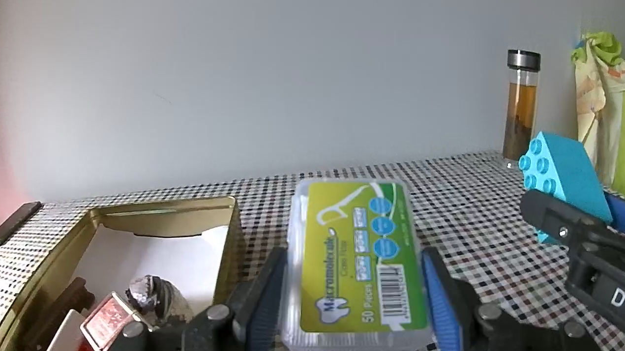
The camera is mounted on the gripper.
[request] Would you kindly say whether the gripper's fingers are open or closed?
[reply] The gripper is partly open, with its fingers apart on either side of a plastic pack.
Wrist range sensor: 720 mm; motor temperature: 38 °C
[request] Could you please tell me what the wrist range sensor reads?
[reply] The wrist range sensor reads 720 mm.
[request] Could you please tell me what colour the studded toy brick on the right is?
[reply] The studded toy brick is light blue.
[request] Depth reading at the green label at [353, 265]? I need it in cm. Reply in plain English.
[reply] Roughly 10 centimetres from the viewpoint.
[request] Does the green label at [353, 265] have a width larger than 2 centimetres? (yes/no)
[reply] yes
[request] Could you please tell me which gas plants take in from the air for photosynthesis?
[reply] Carbon dioxide.
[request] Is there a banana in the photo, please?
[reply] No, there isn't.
